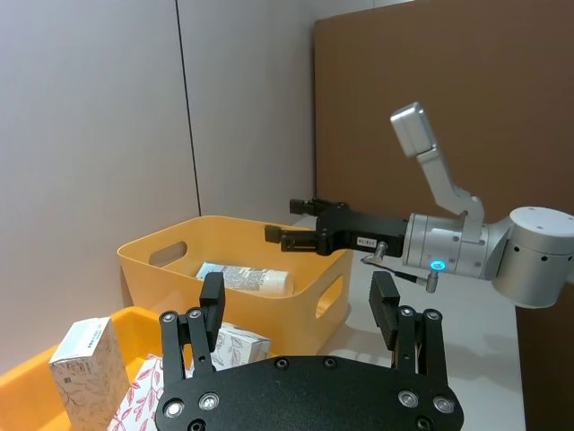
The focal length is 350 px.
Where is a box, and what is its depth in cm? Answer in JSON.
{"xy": [86, 363], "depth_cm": 29.5}
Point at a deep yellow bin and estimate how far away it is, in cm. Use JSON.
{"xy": [301, 321], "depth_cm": 37.5}
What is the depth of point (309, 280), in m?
0.565
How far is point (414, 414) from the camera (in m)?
0.118
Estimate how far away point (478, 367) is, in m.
0.418
